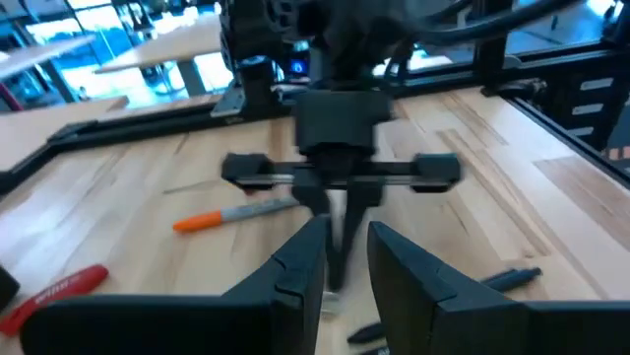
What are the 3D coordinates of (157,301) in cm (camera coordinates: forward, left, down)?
(3.5, 1.8, 1.3)

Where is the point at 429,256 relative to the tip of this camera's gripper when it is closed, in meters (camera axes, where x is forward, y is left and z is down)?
(-0.033, -0.017, -0.001)

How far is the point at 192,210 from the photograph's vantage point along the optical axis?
367mm

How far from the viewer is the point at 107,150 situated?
55.3 centimetres

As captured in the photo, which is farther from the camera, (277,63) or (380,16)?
(277,63)

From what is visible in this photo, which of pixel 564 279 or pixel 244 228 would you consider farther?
pixel 244 228

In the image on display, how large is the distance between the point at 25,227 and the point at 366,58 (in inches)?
18.10

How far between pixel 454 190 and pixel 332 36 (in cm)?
19.7

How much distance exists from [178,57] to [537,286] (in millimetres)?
2263

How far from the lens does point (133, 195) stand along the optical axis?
41.6cm

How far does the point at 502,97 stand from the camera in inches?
18.91

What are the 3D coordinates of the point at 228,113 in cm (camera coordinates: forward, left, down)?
(54.1, 15.1, -11.3)

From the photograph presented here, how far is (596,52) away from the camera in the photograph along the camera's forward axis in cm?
50.3

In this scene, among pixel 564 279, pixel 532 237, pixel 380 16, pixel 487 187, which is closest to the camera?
pixel 380 16

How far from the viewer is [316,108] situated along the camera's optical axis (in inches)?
7.79

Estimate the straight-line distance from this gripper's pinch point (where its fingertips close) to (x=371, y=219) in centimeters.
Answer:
20.6

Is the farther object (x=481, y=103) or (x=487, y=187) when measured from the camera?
(x=481, y=103)

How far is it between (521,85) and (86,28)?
13.870 feet

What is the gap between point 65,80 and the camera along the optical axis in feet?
10.858

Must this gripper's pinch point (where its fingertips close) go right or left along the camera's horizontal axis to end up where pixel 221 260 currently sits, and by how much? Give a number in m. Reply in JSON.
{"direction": "left", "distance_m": 0.099}

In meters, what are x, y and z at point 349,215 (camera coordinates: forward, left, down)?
(0.239, -0.024, 0.026)

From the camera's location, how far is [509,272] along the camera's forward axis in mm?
234

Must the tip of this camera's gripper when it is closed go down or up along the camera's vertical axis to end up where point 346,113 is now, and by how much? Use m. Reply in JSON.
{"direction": "up", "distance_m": 0.060}

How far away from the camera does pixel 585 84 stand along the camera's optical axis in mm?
508

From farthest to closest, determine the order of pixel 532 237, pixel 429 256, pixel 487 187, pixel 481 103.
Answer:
pixel 481 103, pixel 487 187, pixel 532 237, pixel 429 256

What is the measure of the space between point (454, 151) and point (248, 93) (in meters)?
0.330

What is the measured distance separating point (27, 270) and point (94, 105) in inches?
26.87
